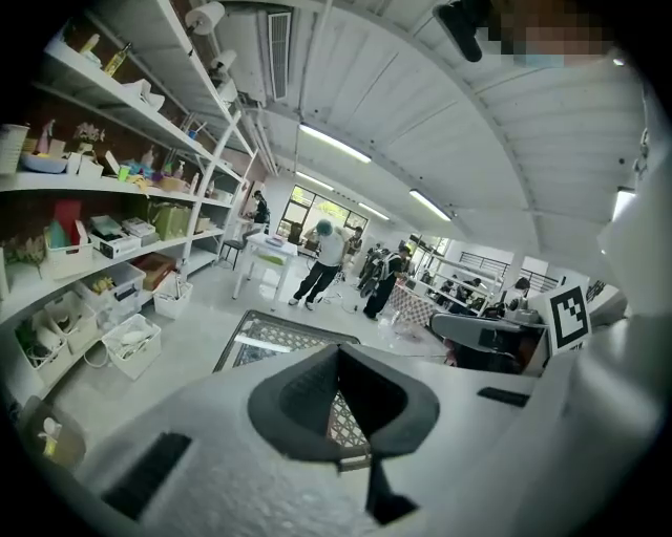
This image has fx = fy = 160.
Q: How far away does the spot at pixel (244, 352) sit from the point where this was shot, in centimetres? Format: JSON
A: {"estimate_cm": 47.8}
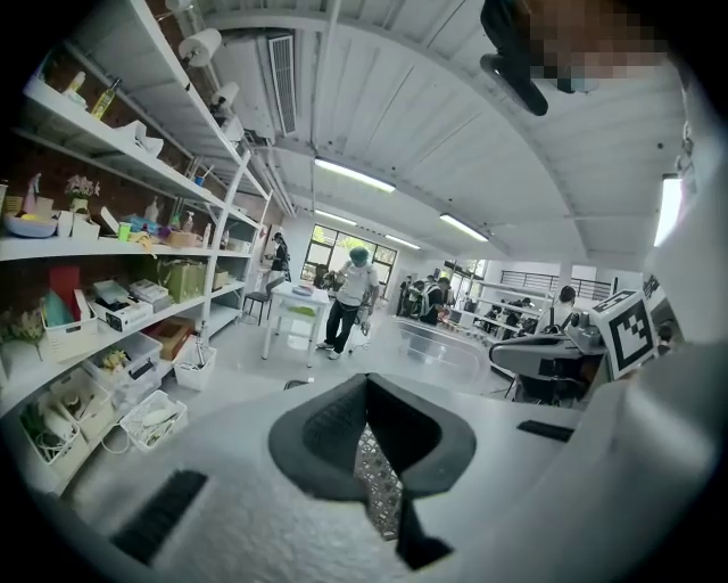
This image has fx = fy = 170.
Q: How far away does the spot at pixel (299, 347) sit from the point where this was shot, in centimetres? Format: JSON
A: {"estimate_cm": 221.5}
